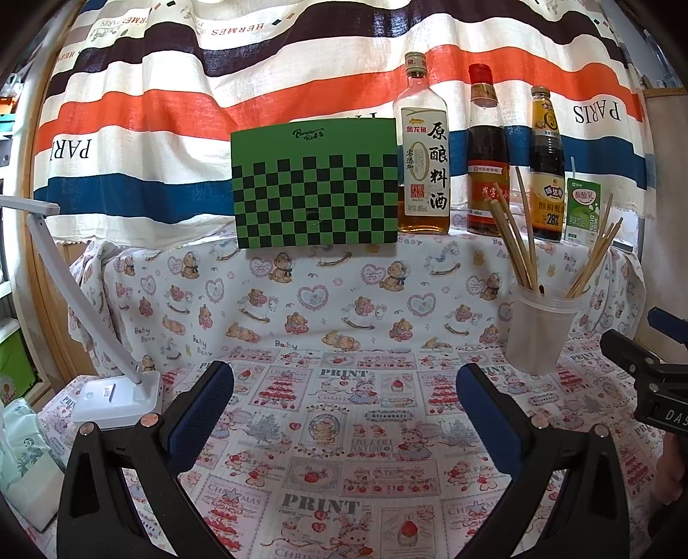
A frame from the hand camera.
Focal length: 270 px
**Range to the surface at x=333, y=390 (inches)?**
10.4

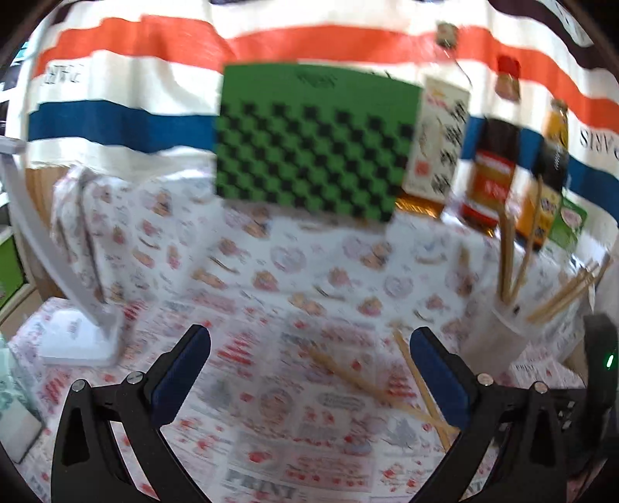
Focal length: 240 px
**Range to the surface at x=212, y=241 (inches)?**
10.2

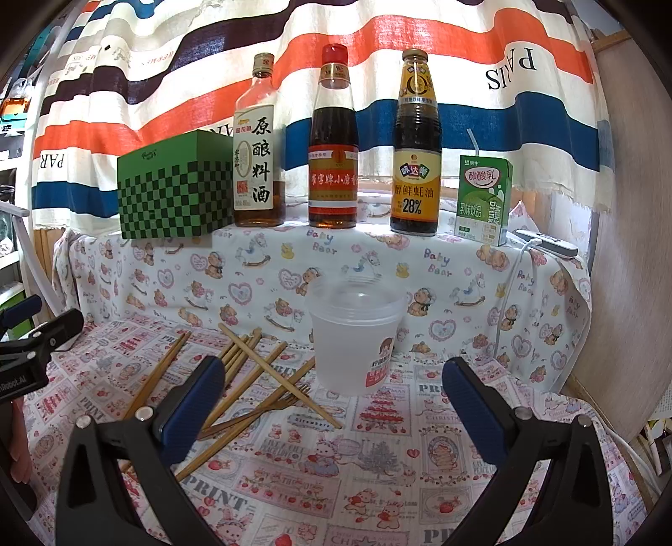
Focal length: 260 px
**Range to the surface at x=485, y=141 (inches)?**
10.4

